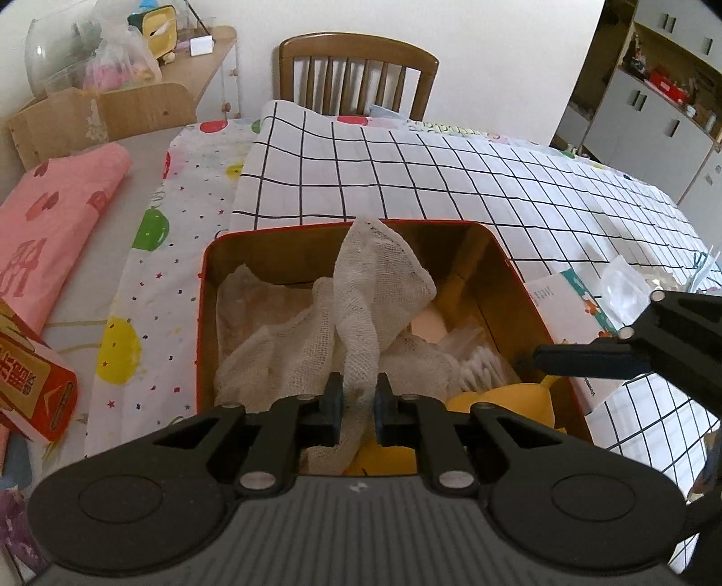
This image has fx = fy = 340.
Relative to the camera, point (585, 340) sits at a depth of 9 in.
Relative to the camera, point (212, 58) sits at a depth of 21 in.
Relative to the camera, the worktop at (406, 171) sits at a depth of 14 in.
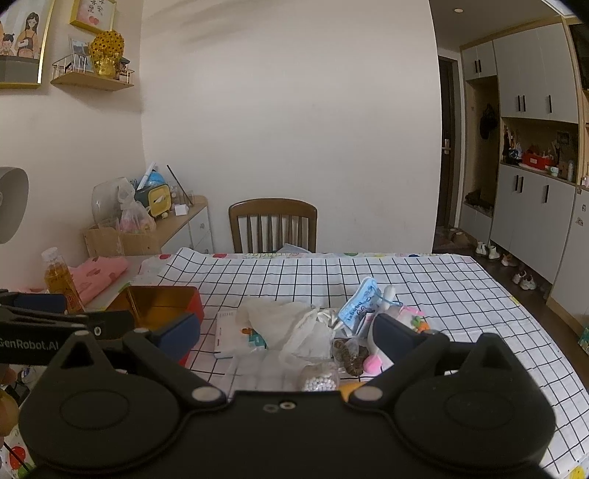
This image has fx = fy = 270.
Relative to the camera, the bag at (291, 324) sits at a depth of 18 in.
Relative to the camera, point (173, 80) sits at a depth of 45 in.
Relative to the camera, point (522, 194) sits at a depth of 67 in.
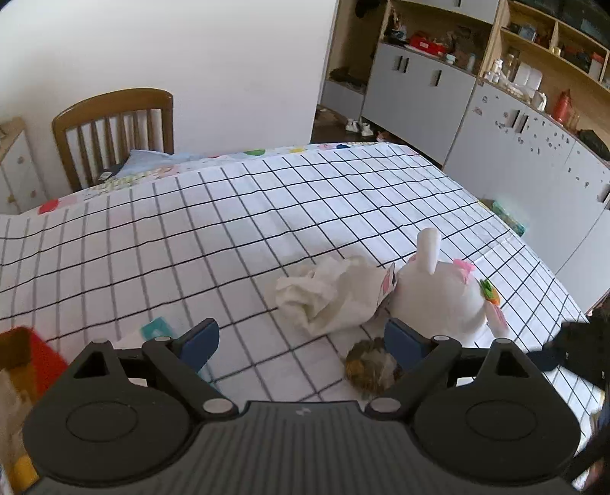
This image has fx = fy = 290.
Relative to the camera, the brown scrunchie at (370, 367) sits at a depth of 9 in.
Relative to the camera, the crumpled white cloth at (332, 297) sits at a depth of 10 in.
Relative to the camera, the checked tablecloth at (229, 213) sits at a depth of 15 in.
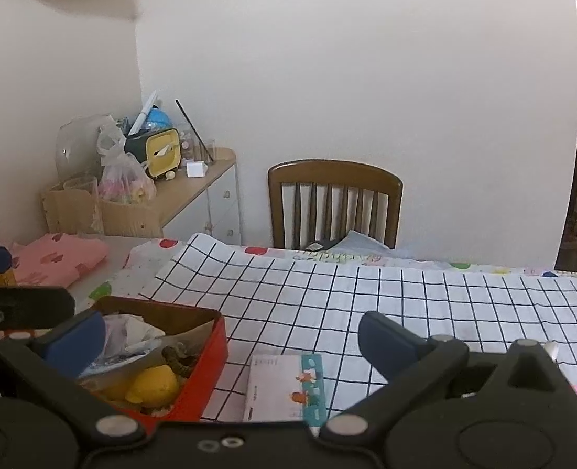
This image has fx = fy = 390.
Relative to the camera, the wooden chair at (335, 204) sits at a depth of 52 in.
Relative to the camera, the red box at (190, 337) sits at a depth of 17 in.
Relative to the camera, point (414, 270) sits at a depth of 26 in.
